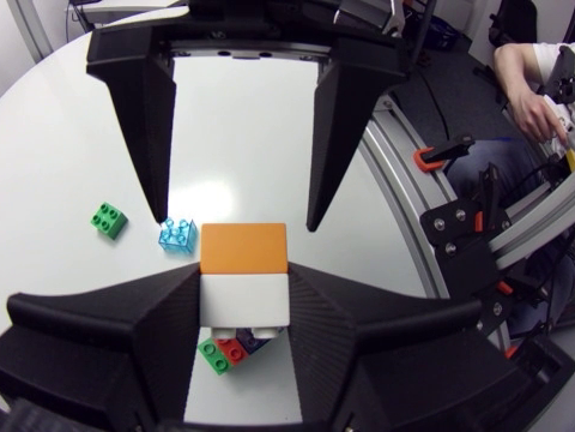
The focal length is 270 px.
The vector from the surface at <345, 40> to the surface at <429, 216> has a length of 22 cm.
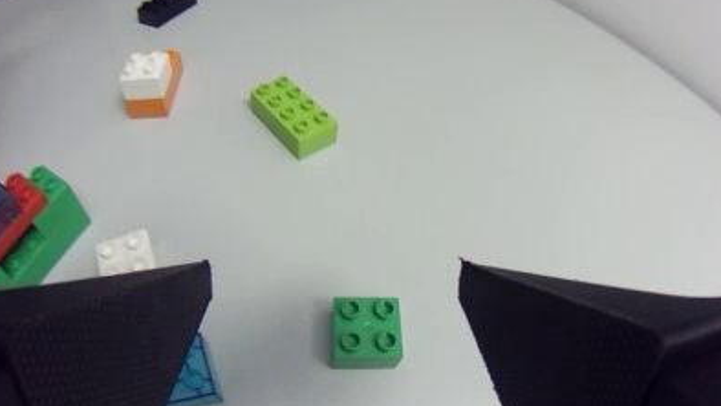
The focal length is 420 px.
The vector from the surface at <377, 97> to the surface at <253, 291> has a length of 18 cm.
